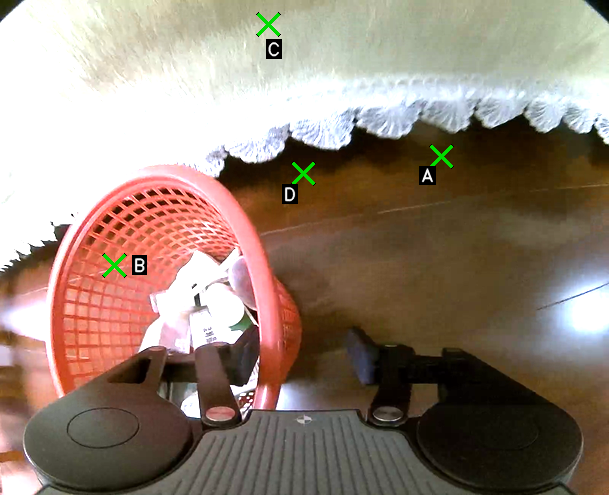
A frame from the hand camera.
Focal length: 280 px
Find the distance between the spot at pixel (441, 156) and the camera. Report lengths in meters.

0.296

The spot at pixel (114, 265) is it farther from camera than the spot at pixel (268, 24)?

Yep

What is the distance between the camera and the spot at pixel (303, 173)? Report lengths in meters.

0.335

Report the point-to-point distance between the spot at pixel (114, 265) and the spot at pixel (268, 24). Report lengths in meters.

0.212

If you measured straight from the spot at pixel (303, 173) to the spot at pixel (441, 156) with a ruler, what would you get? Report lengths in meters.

0.177

